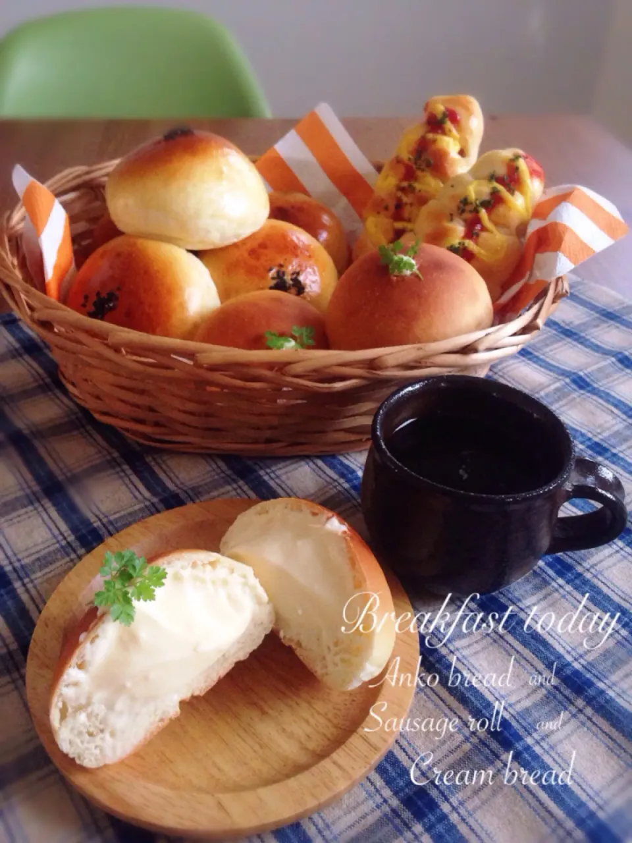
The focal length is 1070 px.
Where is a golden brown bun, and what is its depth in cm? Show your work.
Pixel: (406, 303)
Opposite edges: (325, 316), (487, 291)
Size in the image = sqrt((487 - 325)^2 + (316 - 291)^2) = 164 px
Real size ≈ 7.4 cm
Distance = focal length * real size / size in the image = 1070 * 7.4 / 164 = 48.3 cm
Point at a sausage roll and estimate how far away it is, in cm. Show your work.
Pixel: (421, 167)
Opposite edges: (355, 256), (474, 98)
Size in the image = sqrt((474 - 355)^2 + (256 - 98)^2) = 198 px
Real size ≈ 11.2 cm
Distance = focal length * real size / size in the image = 1070 * 11.2 / 198 = 60.5 cm
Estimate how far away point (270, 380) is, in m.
0.44
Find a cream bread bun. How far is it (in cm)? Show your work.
Pixel: (154, 656)
Opposite edges: (56, 740), (252, 571)
Size in the image = sqrt((252 - 56)^2 + (740 - 571)^2) = 259 px
Real size ≈ 9.0 cm
Distance = focal length * real size / size in the image = 1070 * 9.0 / 259 = 37.2 cm
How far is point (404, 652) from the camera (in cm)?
40.0
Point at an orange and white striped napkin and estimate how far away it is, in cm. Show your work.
Pixel: (322, 167)
Opposite edges: (288, 133), (364, 207)
Size in the image = sqrt((364 - 288)^2 + (207 - 133)^2) = 106 px
Real size ≈ 6.6 cm
Distance = focal length * real size / size in the image = 1070 * 6.6 / 106 = 66.6 cm
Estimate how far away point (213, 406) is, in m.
0.47
